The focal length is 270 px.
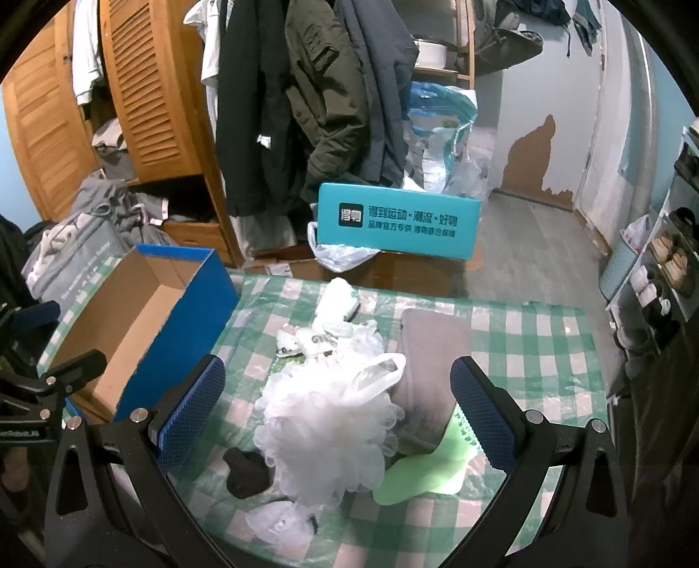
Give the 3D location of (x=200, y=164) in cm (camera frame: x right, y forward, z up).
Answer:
(-43.7, 71.4, 37.3)

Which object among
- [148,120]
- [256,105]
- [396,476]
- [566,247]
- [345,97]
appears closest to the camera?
[396,476]

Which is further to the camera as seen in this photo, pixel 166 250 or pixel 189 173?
pixel 189 173

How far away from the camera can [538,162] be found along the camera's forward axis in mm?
1155

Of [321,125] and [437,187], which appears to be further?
[321,125]

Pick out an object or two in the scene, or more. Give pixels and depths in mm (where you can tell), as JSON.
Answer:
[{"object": "white mesh bath pouf", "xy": [323, 433]}, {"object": "green bag", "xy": [419, 476], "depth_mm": 240}, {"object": "grey cloth", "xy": [432, 367], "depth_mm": 313}, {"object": "black sock", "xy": [247, 472], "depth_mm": 222}]

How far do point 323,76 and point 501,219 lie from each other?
46.30 inches

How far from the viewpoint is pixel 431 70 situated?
501 millimetres

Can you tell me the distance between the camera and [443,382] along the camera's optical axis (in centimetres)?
29.6

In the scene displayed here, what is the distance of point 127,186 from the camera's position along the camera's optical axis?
89.0cm

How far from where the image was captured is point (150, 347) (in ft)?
0.796

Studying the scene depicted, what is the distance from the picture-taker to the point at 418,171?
523 mm

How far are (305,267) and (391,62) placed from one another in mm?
606

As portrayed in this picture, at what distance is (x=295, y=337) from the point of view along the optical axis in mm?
328

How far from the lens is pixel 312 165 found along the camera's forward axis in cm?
52.2

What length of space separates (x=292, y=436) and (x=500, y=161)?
1.671m

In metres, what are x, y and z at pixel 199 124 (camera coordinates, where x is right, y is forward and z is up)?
(-0.428, 0.647, 0.487)

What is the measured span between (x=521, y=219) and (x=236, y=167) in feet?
4.584
